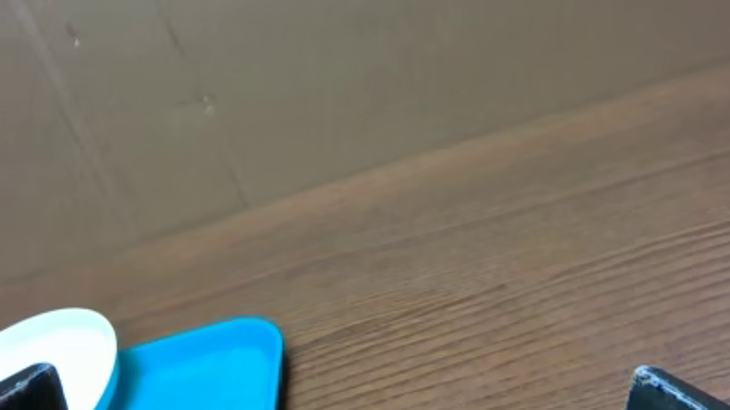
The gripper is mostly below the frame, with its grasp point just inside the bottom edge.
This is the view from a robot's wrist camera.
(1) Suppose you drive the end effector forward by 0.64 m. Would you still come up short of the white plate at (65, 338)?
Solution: No
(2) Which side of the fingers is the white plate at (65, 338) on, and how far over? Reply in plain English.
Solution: The lateral offset of the white plate at (65, 338) from the gripper fingertips is 0.223 m left.
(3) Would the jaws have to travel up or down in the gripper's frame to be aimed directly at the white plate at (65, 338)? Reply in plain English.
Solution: In gripper coordinates, the vertical direction toward the white plate at (65, 338) is down.
